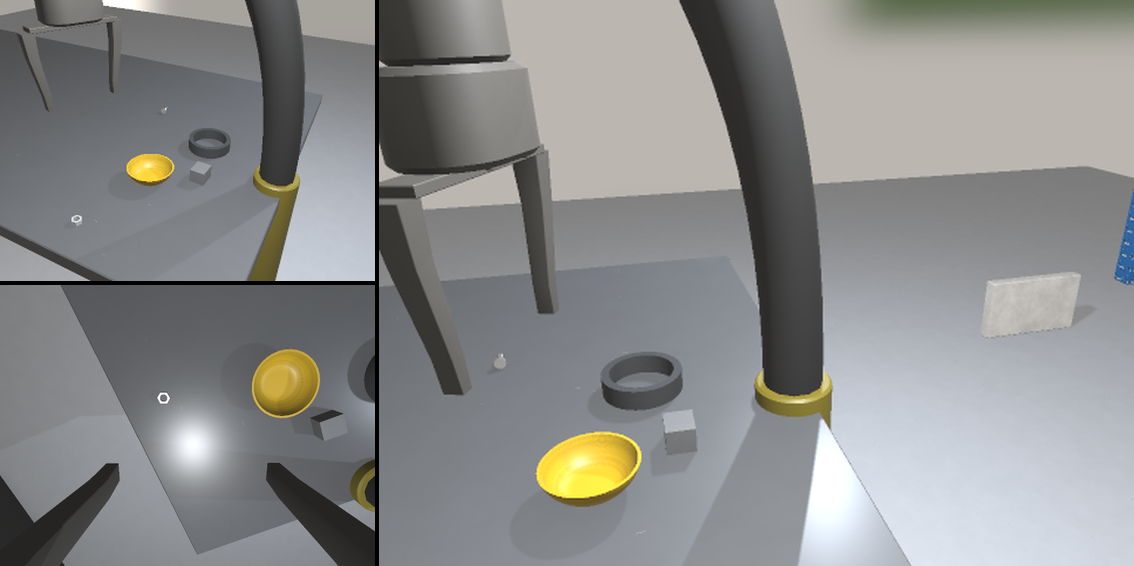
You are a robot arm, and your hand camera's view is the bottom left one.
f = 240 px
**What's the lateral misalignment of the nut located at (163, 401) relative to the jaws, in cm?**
left 3.6 centimeters

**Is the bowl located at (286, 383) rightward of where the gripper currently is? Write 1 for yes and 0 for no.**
1

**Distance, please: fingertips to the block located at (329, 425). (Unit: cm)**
around 28.1 centimeters

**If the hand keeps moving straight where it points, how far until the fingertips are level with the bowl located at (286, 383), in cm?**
around 21.5 centimeters

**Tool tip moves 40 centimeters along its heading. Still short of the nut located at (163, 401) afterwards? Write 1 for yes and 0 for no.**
0

